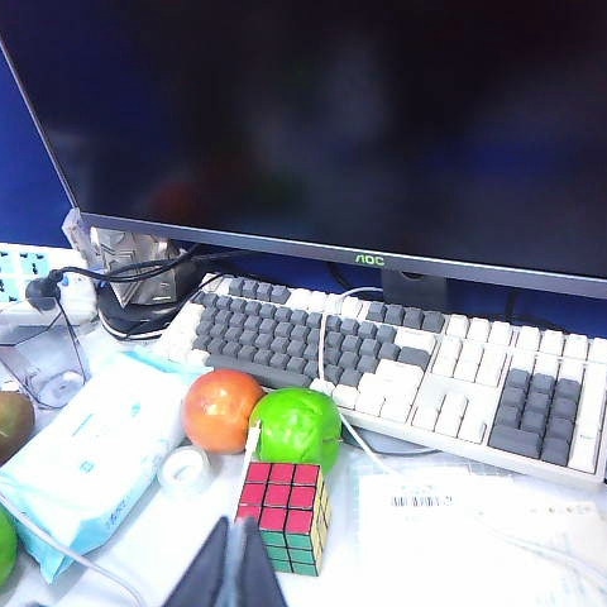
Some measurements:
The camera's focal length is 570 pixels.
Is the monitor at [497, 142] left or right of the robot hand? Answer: Right
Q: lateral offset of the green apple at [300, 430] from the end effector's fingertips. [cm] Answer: 1.2 centimetres to the right
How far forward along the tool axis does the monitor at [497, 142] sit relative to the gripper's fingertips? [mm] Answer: 285 millimetres
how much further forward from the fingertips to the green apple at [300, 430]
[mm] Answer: 276 millimetres
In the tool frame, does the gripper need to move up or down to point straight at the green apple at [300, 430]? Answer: Down
